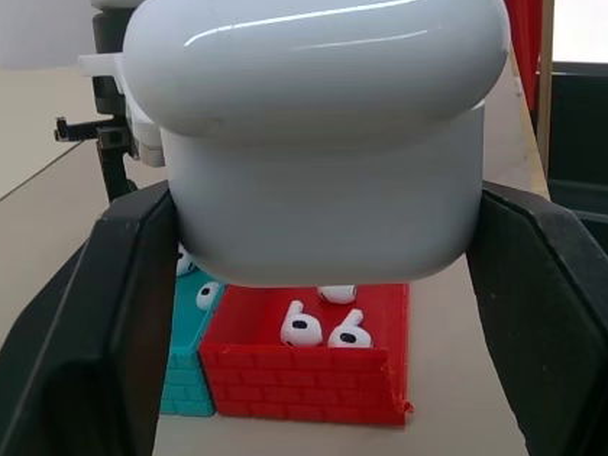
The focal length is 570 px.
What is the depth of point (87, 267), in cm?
7.1
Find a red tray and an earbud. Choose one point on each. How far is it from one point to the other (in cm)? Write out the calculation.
Red tray: at (262, 378), depth ≈ 20.6 cm
Earbud: at (301, 330), depth ≈ 23.2 cm
Offset across the image ≈ 1.9 cm
Depth offset = 23.2 − 20.6 = 2.6 cm
Distance = √(offset across the image² + depth offset²) = √(1.9² + 2.6²) = 3.2 cm
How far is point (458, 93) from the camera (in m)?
0.074
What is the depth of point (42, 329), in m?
0.064
